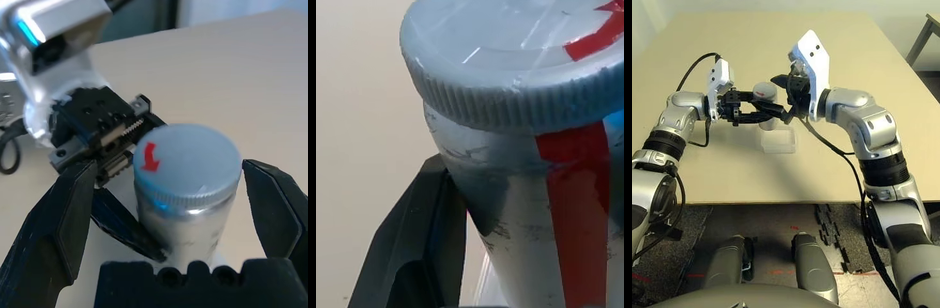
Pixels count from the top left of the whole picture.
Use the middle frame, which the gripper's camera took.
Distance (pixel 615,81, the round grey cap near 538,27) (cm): 2
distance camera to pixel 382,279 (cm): 9
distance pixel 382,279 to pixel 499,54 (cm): 5
